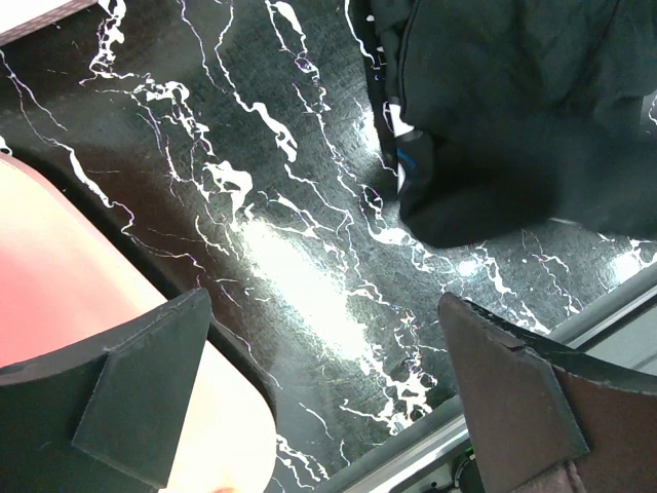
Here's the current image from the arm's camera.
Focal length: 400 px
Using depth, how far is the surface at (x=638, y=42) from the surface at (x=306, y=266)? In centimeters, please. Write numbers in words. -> Thirty centimetres
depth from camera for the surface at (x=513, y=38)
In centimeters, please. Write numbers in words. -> Twenty-nine centimetres
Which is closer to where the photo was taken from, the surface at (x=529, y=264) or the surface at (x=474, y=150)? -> The surface at (x=474, y=150)
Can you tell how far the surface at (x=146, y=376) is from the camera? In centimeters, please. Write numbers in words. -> Ten centimetres
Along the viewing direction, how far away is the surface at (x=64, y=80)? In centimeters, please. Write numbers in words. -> Twenty-nine centimetres
